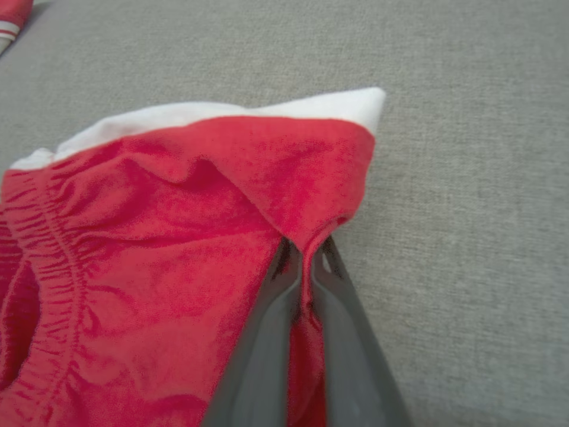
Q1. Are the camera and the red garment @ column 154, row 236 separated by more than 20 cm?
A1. No

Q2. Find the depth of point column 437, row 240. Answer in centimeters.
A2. Around 11.4 cm

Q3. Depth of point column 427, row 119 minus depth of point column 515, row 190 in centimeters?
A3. Around 2.3 cm

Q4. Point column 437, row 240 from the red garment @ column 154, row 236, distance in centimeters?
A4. Around 11.5 cm

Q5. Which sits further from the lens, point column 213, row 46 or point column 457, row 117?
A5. Point column 213, row 46

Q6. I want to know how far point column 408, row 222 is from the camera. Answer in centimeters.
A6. Around 12.0 cm

